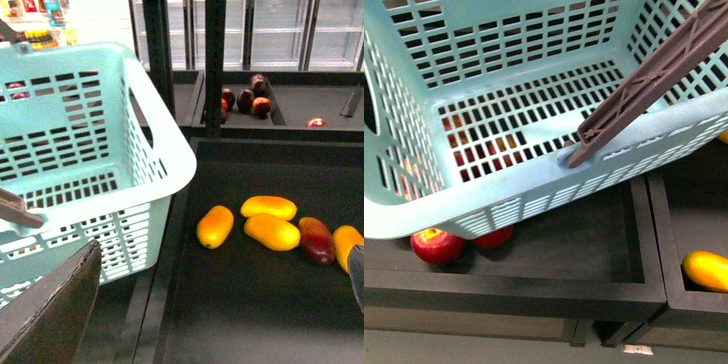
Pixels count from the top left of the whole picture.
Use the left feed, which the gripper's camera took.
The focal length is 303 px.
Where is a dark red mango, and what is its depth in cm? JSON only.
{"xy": [317, 240], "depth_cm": 59.0}
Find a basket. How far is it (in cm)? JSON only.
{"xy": [71, 151], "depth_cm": 46.1}
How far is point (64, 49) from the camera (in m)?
0.371
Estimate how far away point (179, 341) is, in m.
0.468
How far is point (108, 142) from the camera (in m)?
0.470
